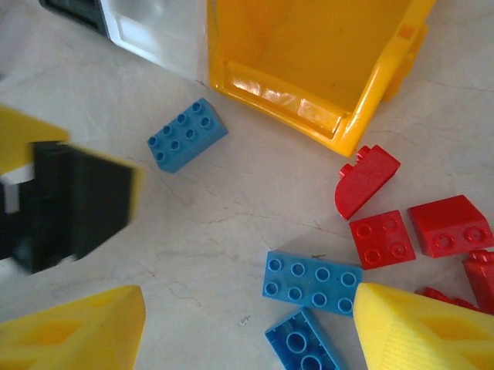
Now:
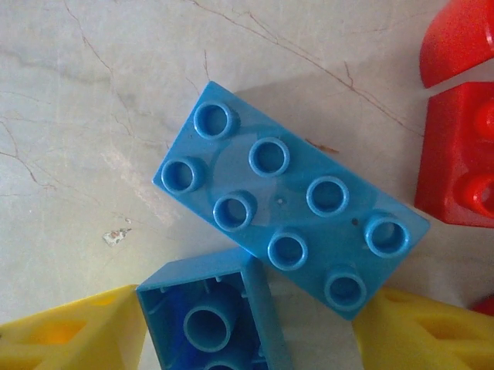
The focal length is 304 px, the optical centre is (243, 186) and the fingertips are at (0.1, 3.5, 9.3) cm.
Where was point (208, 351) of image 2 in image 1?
[298, 350]
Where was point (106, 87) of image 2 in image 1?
[224, 256]
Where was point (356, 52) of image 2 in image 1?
[316, 215]
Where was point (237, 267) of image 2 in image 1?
[299, 311]
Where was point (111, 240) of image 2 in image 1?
[242, 324]
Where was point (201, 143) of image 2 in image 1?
[274, 274]
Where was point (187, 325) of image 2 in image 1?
[288, 343]
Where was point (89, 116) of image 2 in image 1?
[219, 270]
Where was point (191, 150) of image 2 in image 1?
[272, 277]
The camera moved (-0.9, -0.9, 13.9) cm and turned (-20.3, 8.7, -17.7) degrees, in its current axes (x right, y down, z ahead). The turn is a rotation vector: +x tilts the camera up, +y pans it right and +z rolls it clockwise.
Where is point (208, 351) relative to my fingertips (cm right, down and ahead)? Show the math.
Same point in image 1: (298, 350)
Lens distortion: small
Without the rotation = (298, 350) rotated by (20.3, -8.7, 17.7) degrees = (217, 231)
Parallax in y = 231 - 351 = -120 px
Pixels from centre = 231 - 186 = 45 px
Depth = (focal length * move down - pixels from centre * move ahead) / parallax = (304 * (-0.9) - 45 * 13.9) / (-120) = (-273.6 - 625.5) / (-120) = -899.1 / (-120) = 7.5 cm
Right of the camera = (x - centre x) * depth / focal length = (208 - 243) * 7.5 / 304 = -0.9 cm
Down from the camera = (y - centre y) * depth / focal length = (351 - 186) * 7.5 / 304 = 4.1 cm
From the fingertips = (right, down, depth) - fingertips = (-0.9, 4.1, 7.5) - (0.1, 3.5, 9.3) = (-1.0, 0.6, -1.8) cm
Is that point where the fingertips would close? yes
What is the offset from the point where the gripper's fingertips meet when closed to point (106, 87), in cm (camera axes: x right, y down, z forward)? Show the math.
Same point in image 1: (224, 256)
Lens distortion: small
Without the rotation = (224, 256) rotated by (20.3, -8.7, 17.7) degrees = (174, 132)
Parallax in x = 174 - 106 = 68 px
Pixels from centre = 174 - 243 = -69 px
Depth = (focal length * move right - pixels from centre * move ahead) / parallax = (304 * (-0.9) - (-69) * 13.9) / 68 = (-273.6 - (-959.1)) / 68 = 685.5 / 68 = 10.1 cm
Right of the camera = (x - centre x) * depth / focal length = (106 - 243) * 10.1 / 304 = -4.6 cm
Down from the camera = (y - centre y) * depth / focal length = (87 - 186) * 10.1 / 304 = -3.3 cm
From the fingertips = (right, down, depth) - fingertips = (-4.6, -3.3, 10.1) - (0.1, 3.5, 9.3) = (-4.7, -6.8, 0.8) cm
Is that point where the fingertips would close? no
